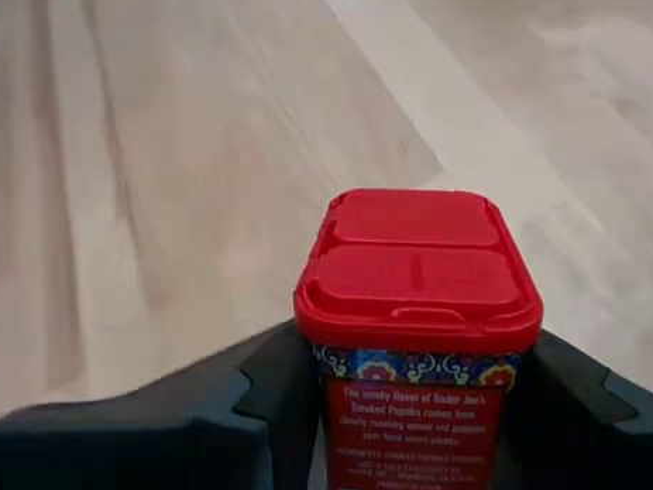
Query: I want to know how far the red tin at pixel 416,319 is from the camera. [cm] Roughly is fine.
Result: About 8 cm.
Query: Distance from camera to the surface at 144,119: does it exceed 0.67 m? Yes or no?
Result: no
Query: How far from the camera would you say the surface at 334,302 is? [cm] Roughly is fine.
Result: 8 cm from the camera.
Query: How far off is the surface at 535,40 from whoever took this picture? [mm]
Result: The depth is 269 mm.
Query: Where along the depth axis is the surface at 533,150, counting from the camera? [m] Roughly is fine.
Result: It's roughly 0.24 m from the lens.
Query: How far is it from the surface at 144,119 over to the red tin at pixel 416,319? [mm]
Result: Around 338 mm, point to point.
